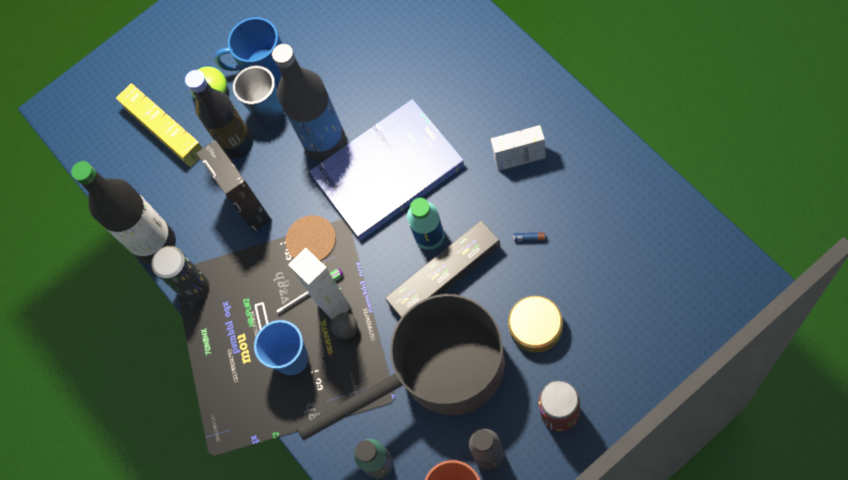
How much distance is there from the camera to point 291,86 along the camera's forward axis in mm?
1681

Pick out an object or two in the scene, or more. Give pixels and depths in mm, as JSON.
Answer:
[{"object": "cup", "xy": [281, 347], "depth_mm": 1766}, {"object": "bottle", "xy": [124, 213], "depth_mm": 1684}]

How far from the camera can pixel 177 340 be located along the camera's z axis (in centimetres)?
272.6

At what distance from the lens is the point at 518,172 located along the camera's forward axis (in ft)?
6.018

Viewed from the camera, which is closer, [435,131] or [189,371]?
[435,131]

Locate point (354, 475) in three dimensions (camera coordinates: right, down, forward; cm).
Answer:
(-10.7, 36.4, 168.8)

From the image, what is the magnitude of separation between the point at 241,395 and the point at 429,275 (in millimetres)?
358

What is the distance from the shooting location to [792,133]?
8.903 ft

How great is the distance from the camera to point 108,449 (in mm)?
2648

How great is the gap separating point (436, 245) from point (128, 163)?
0.580 m

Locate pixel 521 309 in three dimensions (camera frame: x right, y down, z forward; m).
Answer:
(0.153, 0.109, 1.712)

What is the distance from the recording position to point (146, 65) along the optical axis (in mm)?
2005

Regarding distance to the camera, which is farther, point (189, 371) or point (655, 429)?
point (189, 371)

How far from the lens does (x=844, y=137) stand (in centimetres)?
269.3

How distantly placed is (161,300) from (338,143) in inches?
43.15

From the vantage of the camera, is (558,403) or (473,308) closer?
(558,403)

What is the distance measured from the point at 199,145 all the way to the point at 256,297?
29.4cm

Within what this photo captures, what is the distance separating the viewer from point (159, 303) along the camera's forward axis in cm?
276.8
